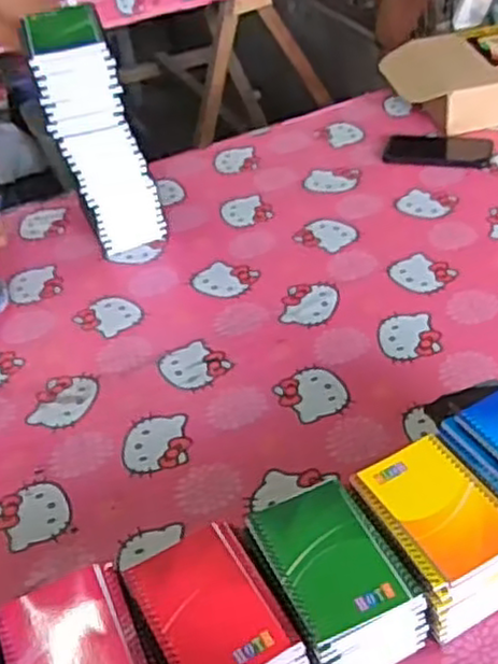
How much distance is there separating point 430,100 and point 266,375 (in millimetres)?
697

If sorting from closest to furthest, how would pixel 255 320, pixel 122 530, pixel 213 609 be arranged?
pixel 213 609 → pixel 122 530 → pixel 255 320

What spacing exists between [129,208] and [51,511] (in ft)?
1.583

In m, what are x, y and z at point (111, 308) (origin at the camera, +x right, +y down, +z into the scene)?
(-0.180, -0.028, 1.027)

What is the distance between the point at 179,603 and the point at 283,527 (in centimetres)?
10.3

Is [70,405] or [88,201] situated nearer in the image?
[70,405]

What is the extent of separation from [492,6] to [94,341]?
5.243 ft

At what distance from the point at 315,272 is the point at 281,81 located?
66.95 inches

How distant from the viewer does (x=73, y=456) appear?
832 millimetres

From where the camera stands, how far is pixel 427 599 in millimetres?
556

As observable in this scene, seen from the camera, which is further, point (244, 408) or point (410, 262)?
point (410, 262)

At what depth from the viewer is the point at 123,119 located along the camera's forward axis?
102.3 centimetres

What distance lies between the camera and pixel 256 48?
2513mm

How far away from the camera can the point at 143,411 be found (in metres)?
0.867

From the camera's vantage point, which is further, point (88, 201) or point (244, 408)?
point (88, 201)

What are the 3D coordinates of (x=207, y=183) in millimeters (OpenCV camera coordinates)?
(-64, -233, 1254)

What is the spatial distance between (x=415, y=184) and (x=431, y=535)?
71.9 centimetres

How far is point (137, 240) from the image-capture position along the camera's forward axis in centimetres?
112.5

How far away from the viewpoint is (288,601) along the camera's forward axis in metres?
0.547

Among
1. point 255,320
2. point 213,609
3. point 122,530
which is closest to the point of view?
point 213,609

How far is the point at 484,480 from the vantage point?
608 millimetres

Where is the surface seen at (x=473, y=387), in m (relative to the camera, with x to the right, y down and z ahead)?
(0.251, 0.062, 0.820)

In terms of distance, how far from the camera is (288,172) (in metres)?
1.251
